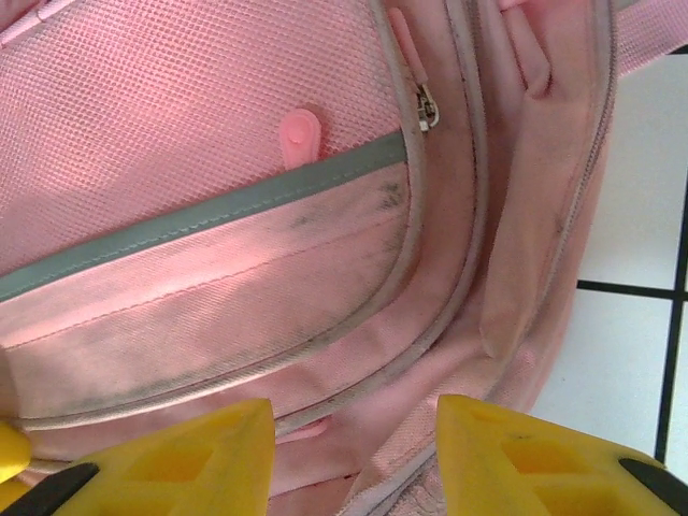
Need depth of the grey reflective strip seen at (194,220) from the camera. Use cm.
It's about 13.8 cm away.
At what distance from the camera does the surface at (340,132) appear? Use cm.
The camera is 13.2 cm from the surface at (340,132).
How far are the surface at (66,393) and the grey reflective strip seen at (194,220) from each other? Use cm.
Approximately 8.6 cm.
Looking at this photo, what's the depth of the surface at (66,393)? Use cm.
Depth: 15.8 cm.
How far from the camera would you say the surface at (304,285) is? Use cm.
14.2 cm, roughly.
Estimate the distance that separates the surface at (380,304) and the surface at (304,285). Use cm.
Approximately 2.6 cm.
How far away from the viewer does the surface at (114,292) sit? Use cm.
Roughly 14.8 cm from the viewpoint.
